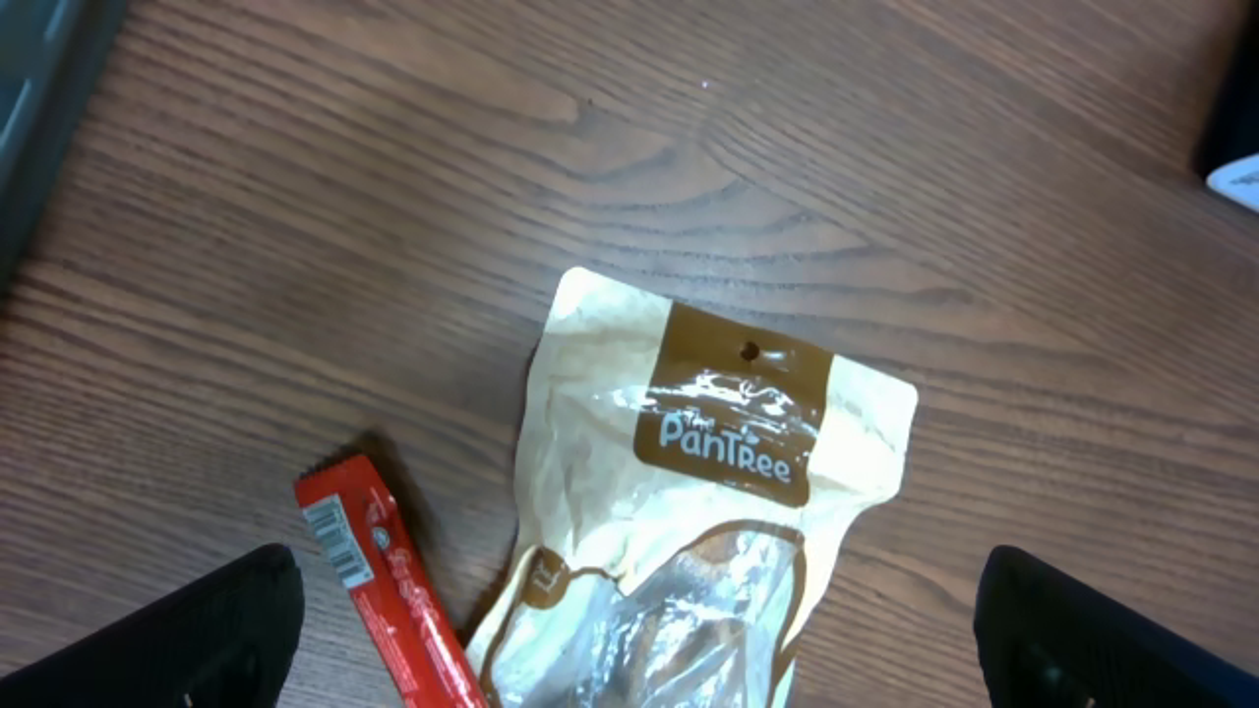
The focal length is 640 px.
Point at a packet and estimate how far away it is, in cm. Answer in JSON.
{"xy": [715, 439], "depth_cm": 23.4}
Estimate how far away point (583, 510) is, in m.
0.22
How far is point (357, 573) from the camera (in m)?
0.22
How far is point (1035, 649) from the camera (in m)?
0.08
